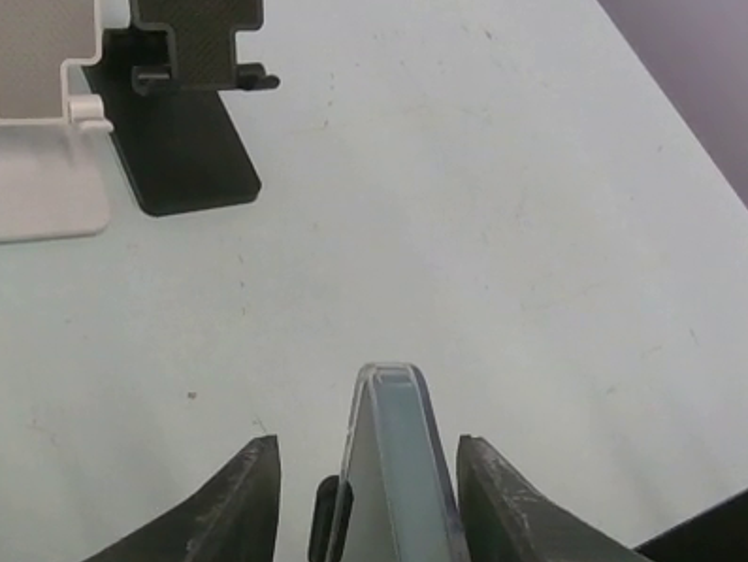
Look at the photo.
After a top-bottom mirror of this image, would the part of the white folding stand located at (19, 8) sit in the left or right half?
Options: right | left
left
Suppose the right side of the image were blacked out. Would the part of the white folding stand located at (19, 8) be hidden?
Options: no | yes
no
